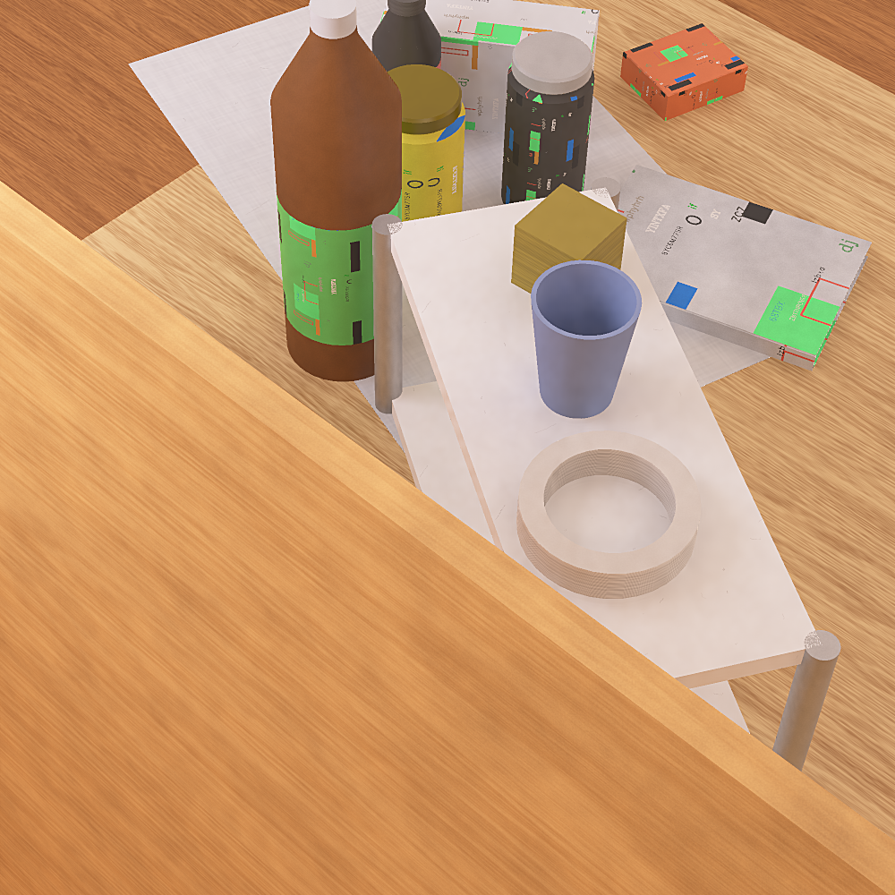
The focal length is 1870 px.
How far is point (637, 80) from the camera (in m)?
1.615
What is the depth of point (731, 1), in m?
2.869
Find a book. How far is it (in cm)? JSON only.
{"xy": [740, 266], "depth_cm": 146.6}
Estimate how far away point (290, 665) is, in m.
0.971
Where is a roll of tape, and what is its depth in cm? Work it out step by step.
Position in the image: (598, 566)
Edge pixels: (517, 503), (698, 526)
Size in the image = √((698 − 517)² + (526 − 503)²) = 182 px
True size ≈ 10.4 cm
Depth = focal length × true size / size in the image = 1870 × 10.4 / 182 = 106.9 cm
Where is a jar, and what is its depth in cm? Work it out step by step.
Position in the image: (547, 116)
Edge pixels: (506, 116), (590, 121)
Size in the image = √((590 − 506)² + (121 − 116)²) = 84 px
True size ≈ 6.5 cm
Depth = focal length × true size / size in the image = 1870 × 6.5 / 84 = 144.7 cm
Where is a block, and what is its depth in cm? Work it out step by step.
Position in the image: (566, 235)
Edge pixels: (514, 236), (622, 243)
Size in the image = √((622 − 514)² + (243 − 236)²) = 108 px
True size ≈ 7.1 cm
Depth = focal length × true size / size in the image = 1870 × 7.1 / 108 = 122.9 cm
